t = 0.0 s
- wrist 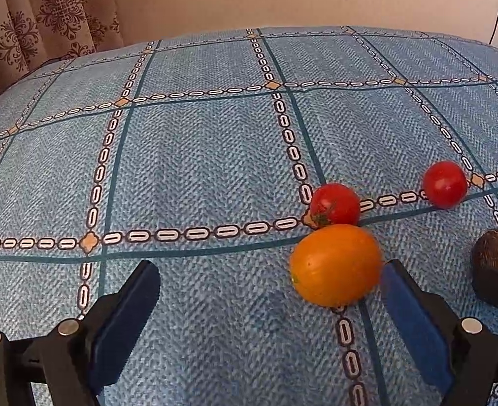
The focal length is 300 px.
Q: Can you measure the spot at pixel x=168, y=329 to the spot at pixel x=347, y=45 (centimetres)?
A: Around 32.6 cm, point to point.
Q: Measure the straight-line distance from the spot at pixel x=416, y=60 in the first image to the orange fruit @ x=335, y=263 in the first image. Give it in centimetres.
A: Approximately 29.2 cm.
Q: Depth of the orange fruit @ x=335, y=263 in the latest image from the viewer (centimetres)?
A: Somewhere near 11.9 cm.
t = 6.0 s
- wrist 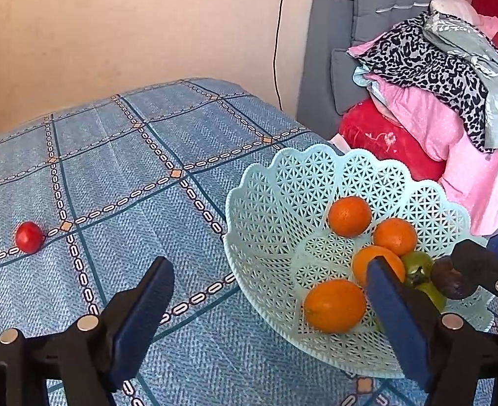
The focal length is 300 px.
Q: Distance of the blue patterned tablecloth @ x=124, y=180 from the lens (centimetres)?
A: Roughly 30.4 cm from the viewpoint.
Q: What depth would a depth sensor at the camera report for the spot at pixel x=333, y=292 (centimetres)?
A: I'd say 18.4 cm.
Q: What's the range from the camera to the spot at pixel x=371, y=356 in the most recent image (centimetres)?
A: The camera is 16.1 cm from the spot at pixel x=371, y=356 in the most recent image.
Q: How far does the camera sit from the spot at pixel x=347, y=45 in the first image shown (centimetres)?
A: The camera is 29.8 cm from the spot at pixel x=347, y=45 in the first image shown.
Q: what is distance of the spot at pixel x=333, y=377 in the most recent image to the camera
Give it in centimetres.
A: That's 17.5 cm.
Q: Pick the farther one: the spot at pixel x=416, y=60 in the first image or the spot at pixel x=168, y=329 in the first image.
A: I'd go with the spot at pixel x=416, y=60 in the first image.
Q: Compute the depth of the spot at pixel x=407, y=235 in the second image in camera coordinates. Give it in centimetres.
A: Somewhere near 22.8 cm.
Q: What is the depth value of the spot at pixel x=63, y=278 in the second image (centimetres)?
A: Around 21.5 cm.
